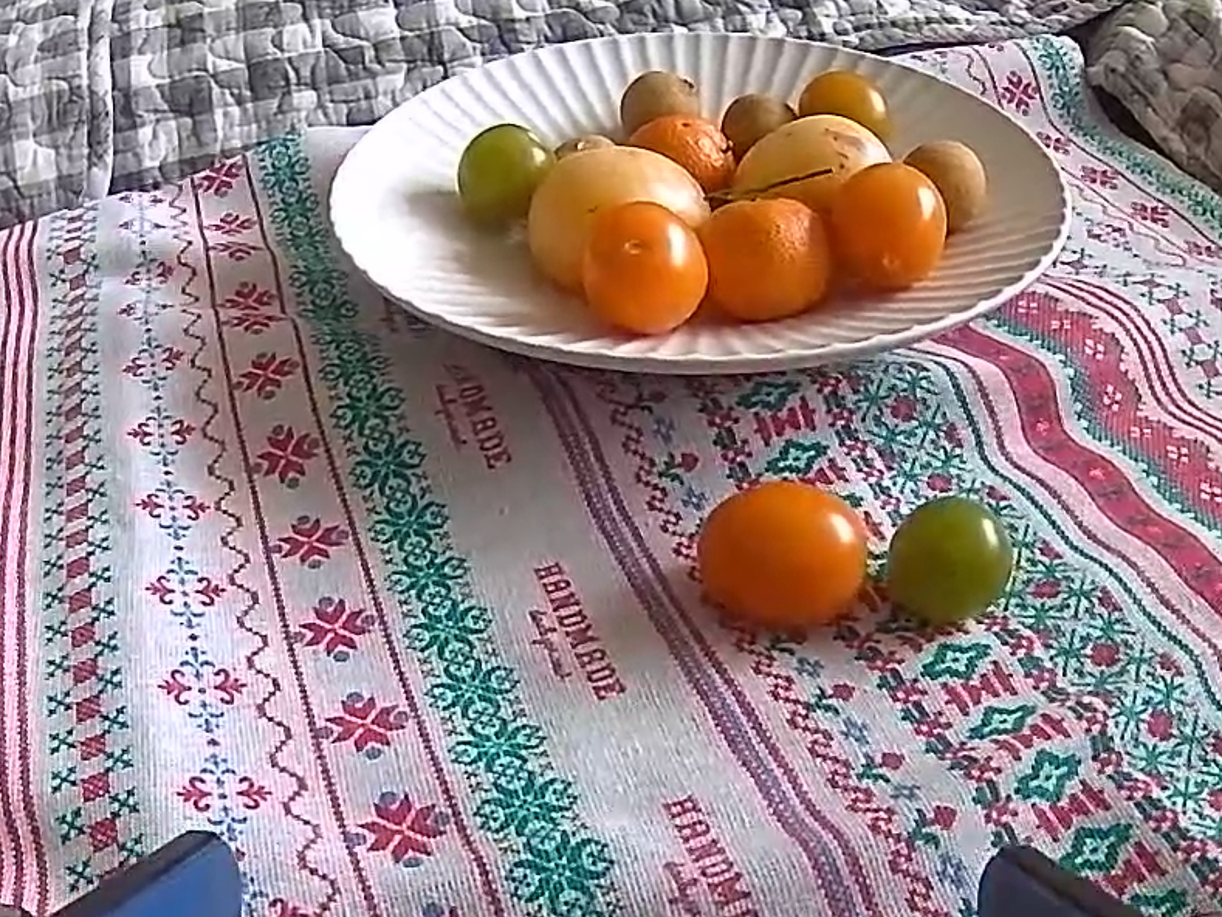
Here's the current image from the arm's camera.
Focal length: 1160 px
Left or right: which way does the white ribbed plate near <398, 225> travel to reach the green tomato near <950, 561> in this shot? right
Ignoring left and right, is the green tomato near <950, 561> up or down from the white ribbed plate near <398, 225> in the picture? down
in the frame, does the patterned cloth near <98, 533> sit left or right of the orange tomato near <786, 547>? left
Check this for me: is the orange tomato near <786, 547> narrower than 0.05 m? Return a boolean. True
If the robot picked up the white ribbed plate near <398, 225>, which way would it have to carry it in the image to reach the patterned cloth near <98, 533>, down or up? down
